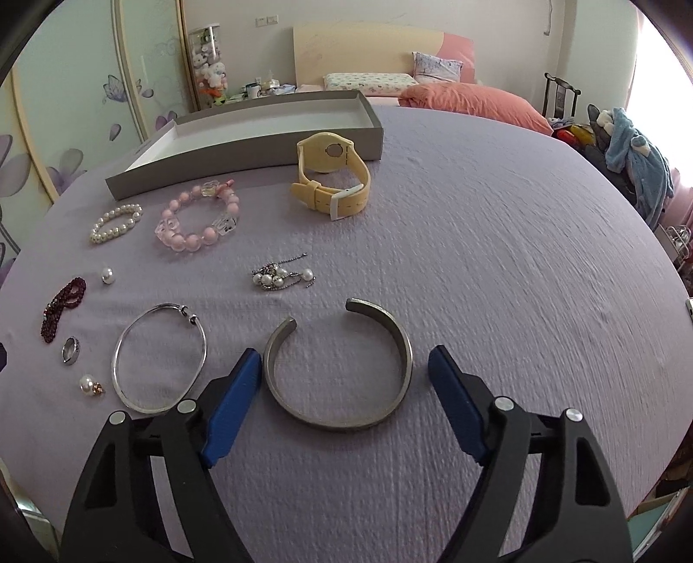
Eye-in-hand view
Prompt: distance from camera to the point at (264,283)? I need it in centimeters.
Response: I'd say 14.6 centimeters.

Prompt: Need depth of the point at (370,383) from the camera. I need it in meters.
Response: I'd estimate 0.114 meters.

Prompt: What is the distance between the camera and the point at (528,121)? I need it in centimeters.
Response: It's 86.0 centimeters away.

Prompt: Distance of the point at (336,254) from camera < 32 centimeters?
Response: yes

